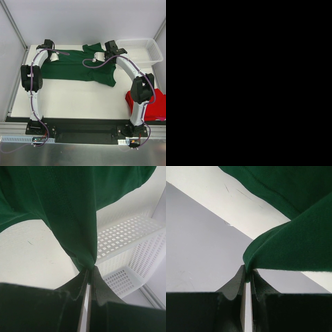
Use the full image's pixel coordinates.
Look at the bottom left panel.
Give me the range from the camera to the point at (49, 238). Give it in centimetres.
27.2 cm.
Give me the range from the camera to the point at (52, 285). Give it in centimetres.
41.2 cm.
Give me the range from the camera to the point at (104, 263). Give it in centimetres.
45.1 cm.
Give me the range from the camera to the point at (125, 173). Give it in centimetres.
22.5 cm.
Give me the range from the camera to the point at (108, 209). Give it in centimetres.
28.5 cm.
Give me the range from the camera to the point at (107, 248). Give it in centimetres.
24.3 cm.
